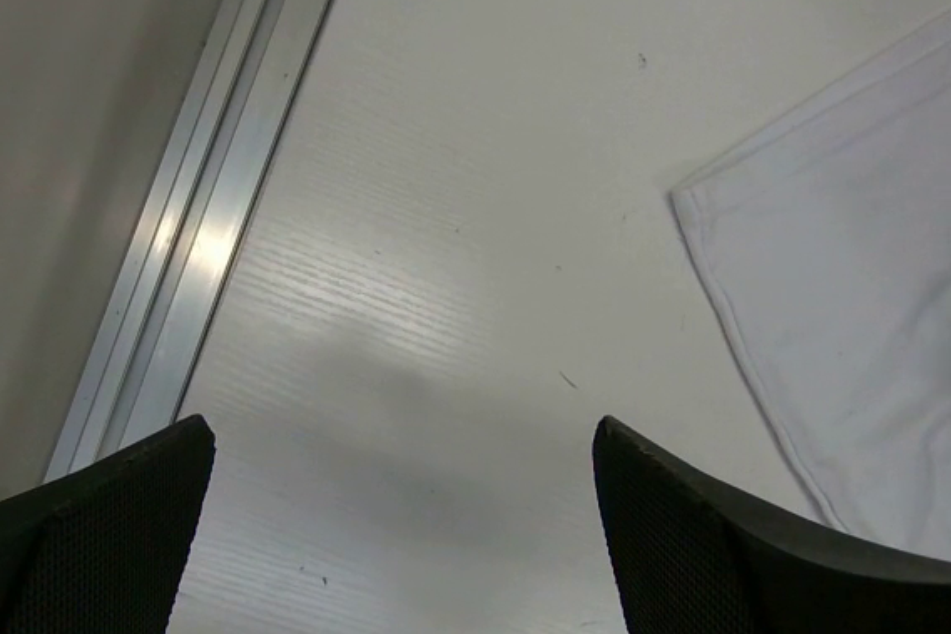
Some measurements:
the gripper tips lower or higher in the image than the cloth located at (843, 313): lower
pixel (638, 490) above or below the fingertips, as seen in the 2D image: below
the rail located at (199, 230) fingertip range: 206 mm
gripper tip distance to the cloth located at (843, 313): 308 mm
